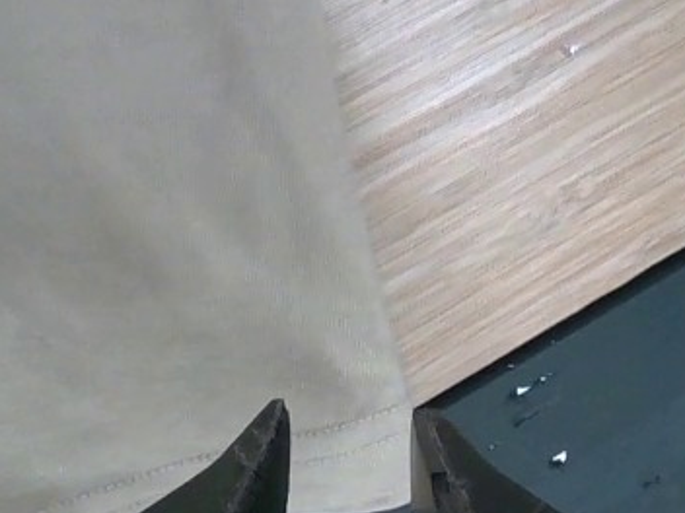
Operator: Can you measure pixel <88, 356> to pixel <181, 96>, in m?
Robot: Approx. 0.061 meters.
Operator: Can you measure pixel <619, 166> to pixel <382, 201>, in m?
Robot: Approx. 0.061 meters.
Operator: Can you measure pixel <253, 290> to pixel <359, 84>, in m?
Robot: Approx. 0.051 meters.
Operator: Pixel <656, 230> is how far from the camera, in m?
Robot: Approx. 0.198 meters.
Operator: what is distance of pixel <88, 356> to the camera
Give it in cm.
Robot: Approx. 17.1 centimeters.
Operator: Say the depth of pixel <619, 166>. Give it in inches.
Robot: Approx. 7.5 inches.
